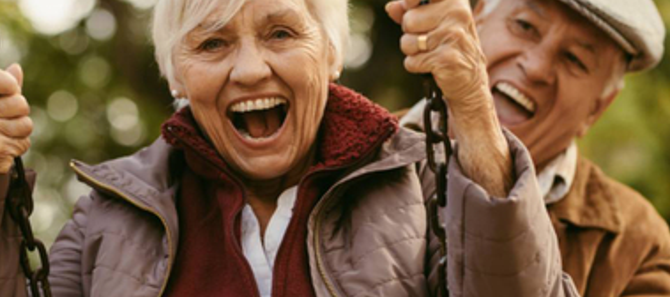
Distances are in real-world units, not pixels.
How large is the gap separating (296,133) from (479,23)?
35.3 inches

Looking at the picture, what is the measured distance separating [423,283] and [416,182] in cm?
18

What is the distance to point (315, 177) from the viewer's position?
2.15m

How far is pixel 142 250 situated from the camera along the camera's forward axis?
7.01ft

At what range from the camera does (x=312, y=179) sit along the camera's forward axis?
2.15 m

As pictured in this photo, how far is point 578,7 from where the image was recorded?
2.79 m

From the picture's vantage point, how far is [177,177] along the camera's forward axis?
7.44 feet

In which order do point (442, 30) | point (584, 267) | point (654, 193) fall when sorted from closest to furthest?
point (442, 30) < point (584, 267) < point (654, 193)

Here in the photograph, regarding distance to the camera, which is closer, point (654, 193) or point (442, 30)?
point (442, 30)

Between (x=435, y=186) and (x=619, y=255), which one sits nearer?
(x=435, y=186)

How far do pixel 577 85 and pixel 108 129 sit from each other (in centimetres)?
575

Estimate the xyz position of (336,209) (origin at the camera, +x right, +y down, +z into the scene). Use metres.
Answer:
(0.00, 0.09, 2.15)

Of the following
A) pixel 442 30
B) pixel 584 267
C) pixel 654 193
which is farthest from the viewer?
pixel 654 193

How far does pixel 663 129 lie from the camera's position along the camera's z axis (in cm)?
758

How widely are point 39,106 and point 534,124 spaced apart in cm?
596

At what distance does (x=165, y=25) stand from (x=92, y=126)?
6132 millimetres

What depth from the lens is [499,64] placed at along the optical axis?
9.46 feet

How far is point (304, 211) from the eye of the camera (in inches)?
83.8

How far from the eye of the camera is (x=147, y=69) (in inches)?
327

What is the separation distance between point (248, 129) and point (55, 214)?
5.82m

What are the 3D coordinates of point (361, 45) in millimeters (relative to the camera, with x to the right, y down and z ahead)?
(164, -640, 8637)

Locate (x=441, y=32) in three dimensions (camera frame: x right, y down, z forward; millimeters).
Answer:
(147, -160, 1930)

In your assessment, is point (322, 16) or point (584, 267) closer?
point (322, 16)
